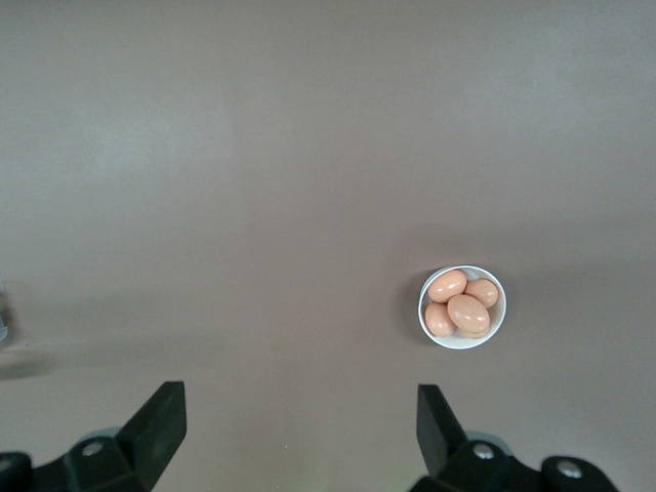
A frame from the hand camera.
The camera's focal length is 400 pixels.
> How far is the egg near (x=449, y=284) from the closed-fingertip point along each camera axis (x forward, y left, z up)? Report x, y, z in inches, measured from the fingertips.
[14.1, -6.6, 0.4]
